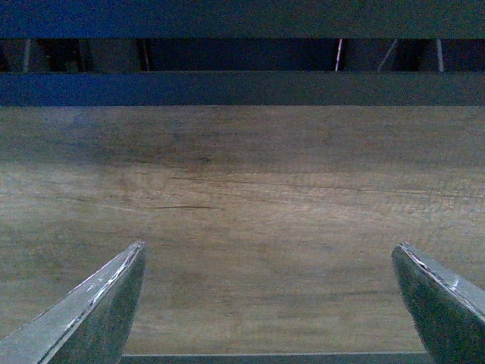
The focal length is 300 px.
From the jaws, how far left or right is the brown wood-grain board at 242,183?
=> Left by 0.8 cm.
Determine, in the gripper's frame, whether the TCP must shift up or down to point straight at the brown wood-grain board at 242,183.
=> Down.
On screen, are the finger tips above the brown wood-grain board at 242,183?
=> No.
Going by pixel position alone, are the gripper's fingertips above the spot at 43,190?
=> No.
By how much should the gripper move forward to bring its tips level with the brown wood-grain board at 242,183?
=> 19.2 cm.
